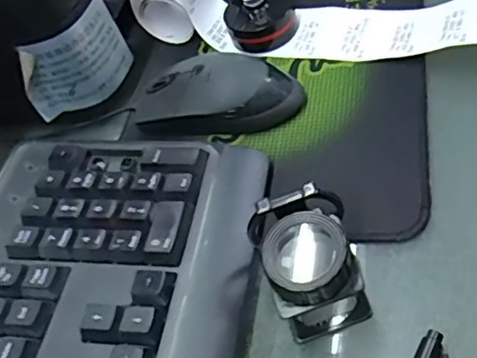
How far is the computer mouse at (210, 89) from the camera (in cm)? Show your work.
Opposite edges: (141, 94), (305, 93)
Real size: about 10.8 cm
Size in pixels = sqrt((305 - 141)^2 + (94 - 93)^2) = 164 px
Focal length: about 580 px
Depth = focal length * real size / size in pixels = 580 * 10.8 / 164 = 38.2 cm
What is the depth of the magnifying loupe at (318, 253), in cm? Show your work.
Opposite edges: (286, 194), (336, 332)
Real size: about 6.9 cm
Size in pixels = sqrt((336 - 286)^2 + (332 - 194)^2) = 147 px
Depth = focal length * real size / size in pixels = 580 * 6.9 / 147 = 27.2 cm
